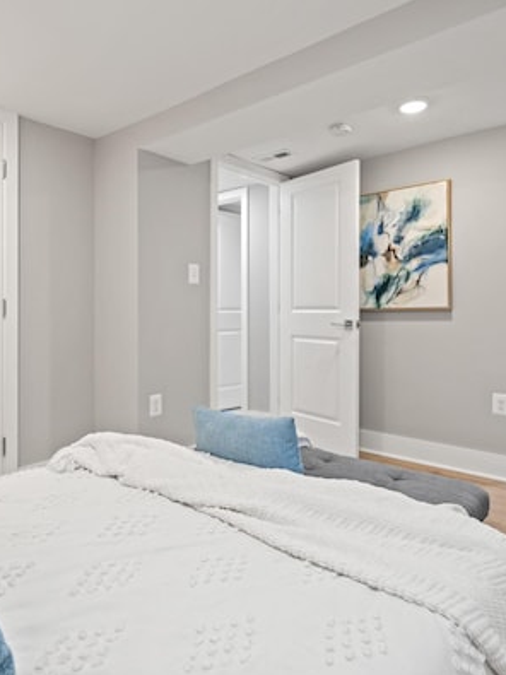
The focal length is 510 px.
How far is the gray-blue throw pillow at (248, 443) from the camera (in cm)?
178.1
